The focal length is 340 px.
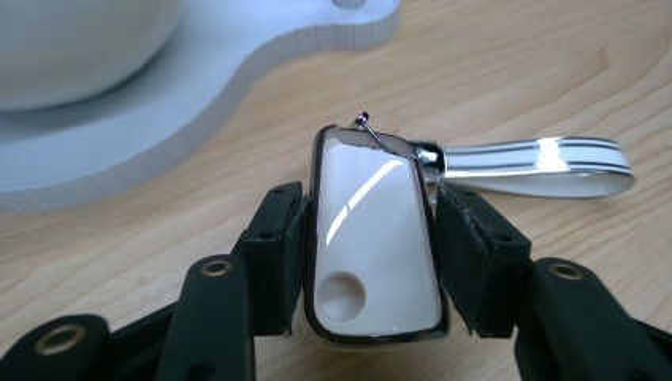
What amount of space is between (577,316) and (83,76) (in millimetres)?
157

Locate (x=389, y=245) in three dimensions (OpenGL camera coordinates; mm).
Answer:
(14, -15, -91)

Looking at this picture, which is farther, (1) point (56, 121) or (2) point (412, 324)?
(1) point (56, 121)

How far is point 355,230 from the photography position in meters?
0.09

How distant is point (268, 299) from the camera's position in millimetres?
75

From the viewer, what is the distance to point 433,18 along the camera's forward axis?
8.12 inches

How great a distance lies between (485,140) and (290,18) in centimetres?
11.9

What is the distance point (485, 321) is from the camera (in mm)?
75

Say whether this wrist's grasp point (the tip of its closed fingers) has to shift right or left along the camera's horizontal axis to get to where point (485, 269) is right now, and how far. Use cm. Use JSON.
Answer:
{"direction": "right", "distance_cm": 2.1}

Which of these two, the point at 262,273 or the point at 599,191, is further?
the point at 599,191

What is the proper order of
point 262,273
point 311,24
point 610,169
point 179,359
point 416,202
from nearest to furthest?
1. point 179,359
2. point 262,273
3. point 416,202
4. point 610,169
5. point 311,24

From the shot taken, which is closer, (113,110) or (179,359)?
(179,359)

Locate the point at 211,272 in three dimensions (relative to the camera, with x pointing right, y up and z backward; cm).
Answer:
(-2.4, -1.6, -6.8)

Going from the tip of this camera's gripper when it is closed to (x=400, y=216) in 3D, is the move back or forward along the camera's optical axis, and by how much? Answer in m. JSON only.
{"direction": "back", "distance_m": 0.017}

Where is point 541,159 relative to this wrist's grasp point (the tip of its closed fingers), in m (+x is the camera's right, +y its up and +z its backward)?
(0.069, 0.018, -0.019)

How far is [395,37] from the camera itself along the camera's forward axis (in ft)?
0.64

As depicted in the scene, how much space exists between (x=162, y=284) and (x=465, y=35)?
0.654ft

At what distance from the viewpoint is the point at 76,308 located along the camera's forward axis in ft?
0.39

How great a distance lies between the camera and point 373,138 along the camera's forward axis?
10.9cm

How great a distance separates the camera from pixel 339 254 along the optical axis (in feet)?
0.29

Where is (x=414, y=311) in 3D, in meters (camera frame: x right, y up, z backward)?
(0.019, -0.029, -0.082)

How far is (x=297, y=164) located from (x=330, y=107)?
3.7 cm

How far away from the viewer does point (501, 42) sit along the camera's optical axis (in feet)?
0.64

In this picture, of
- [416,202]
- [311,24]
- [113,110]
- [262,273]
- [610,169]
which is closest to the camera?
[262,273]

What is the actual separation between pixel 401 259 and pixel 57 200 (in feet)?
0.44

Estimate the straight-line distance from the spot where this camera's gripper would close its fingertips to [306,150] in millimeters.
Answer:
54

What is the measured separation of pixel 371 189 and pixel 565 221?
9.1 centimetres
